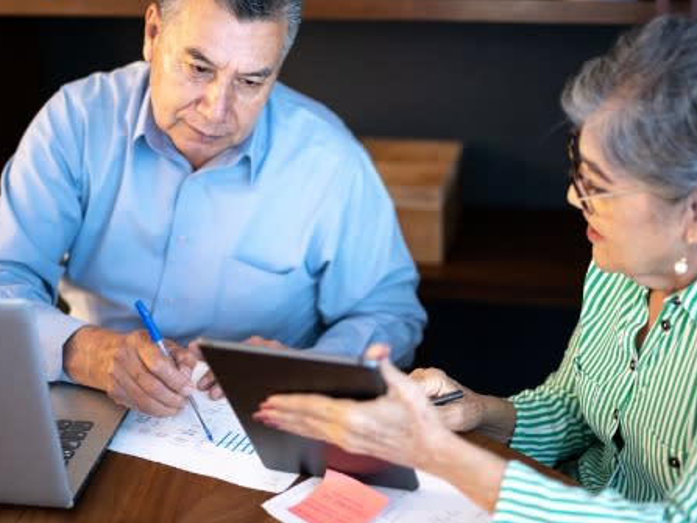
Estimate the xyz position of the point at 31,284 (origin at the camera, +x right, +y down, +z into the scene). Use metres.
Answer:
(-0.55, 0.04, 1.91)

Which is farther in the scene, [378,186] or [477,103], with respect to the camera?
[477,103]

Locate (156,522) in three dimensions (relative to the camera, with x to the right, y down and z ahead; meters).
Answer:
(-0.23, 0.32, 1.34)

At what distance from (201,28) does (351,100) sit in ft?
3.57

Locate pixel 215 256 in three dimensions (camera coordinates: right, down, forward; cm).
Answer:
(-23, -1, 192)

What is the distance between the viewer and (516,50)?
2604 millimetres

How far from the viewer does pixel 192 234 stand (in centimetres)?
191

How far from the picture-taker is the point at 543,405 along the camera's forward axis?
165 cm

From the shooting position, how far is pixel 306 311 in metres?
2.00

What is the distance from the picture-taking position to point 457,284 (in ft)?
7.92

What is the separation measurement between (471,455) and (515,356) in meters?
1.73

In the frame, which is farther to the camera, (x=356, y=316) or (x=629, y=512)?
(x=356, y=316)

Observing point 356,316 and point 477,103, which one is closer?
point 356,316

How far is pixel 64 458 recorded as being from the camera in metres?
1.43

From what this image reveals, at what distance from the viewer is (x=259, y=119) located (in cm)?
189

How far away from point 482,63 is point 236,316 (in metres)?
1.03

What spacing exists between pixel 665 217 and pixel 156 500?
0.71m

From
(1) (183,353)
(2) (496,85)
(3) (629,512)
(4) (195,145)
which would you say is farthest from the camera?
(2) (496,85)

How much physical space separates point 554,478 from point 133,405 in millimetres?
595

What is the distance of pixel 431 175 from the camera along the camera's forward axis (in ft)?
8.04

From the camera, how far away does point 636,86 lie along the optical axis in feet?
4.08

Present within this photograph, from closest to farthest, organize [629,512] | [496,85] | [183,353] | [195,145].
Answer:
[629,512] < [183,353] < [195,145] < [496,85]

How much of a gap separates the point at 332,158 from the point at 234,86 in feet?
0.82
